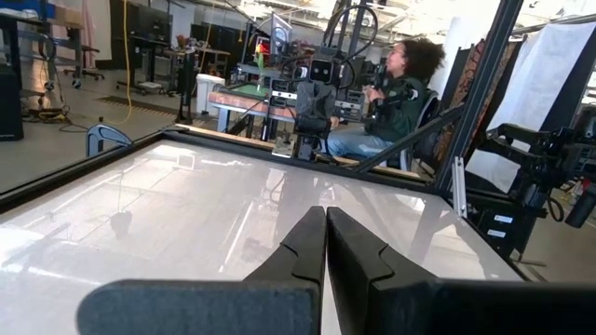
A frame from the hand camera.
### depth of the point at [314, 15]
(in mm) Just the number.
3669

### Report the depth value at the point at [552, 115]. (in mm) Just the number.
2103

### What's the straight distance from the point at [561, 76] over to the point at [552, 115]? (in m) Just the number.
0.284

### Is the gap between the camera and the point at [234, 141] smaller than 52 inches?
Yes.

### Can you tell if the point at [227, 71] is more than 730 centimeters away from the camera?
No.

